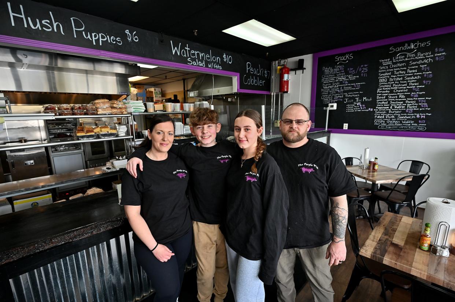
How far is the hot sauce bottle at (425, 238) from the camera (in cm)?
145.7
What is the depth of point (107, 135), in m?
3.009
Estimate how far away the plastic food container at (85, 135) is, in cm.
288.7
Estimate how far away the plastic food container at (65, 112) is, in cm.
273.8
